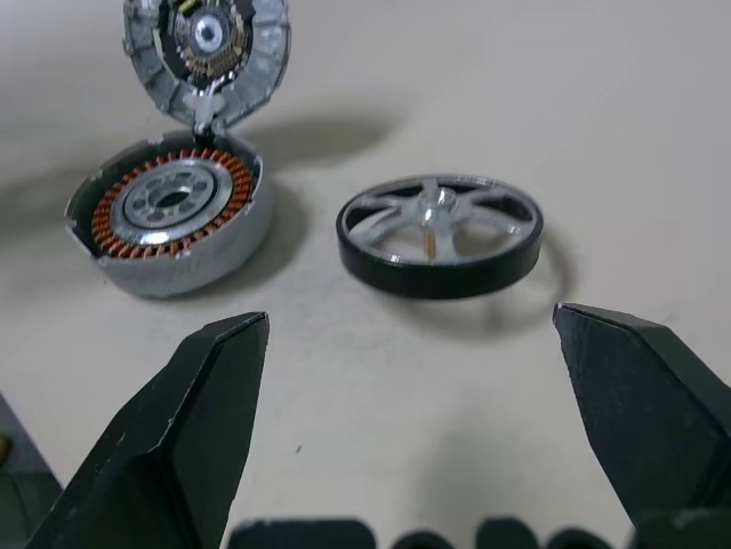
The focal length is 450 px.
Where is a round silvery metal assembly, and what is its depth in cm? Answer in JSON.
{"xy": [427, 237], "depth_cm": 18.5}
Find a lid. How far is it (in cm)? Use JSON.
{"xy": [209, 57], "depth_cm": 22.0}
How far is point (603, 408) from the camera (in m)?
0.084
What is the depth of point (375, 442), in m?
0.159
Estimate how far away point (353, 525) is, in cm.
5.5
